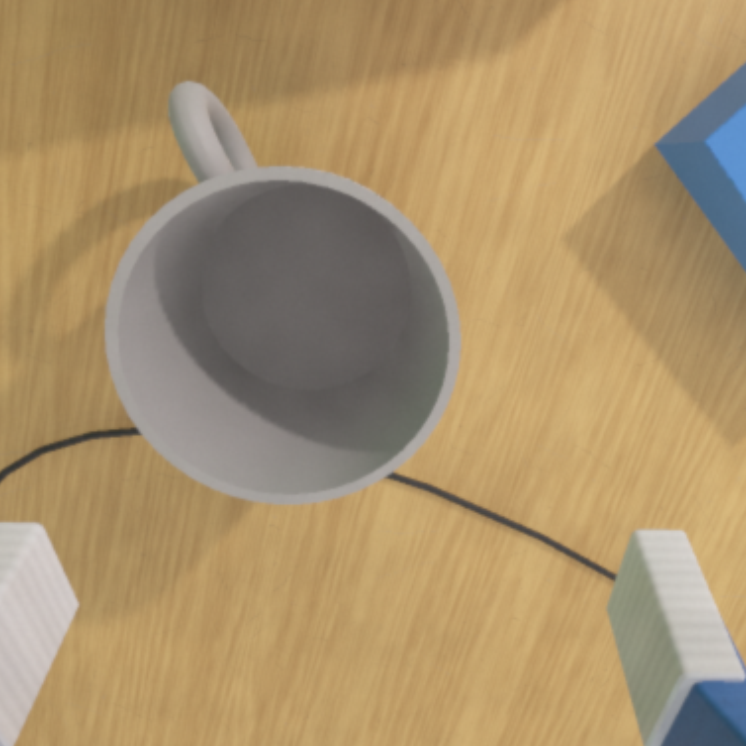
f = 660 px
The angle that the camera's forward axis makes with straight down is 18 degrees.
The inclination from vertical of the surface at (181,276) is 4 degrees.
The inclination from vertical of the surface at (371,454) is 1 degree.
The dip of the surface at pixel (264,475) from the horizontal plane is 89 degrees.
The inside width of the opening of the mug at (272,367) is 87 millimetres.
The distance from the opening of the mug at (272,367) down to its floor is 80 millimetres.
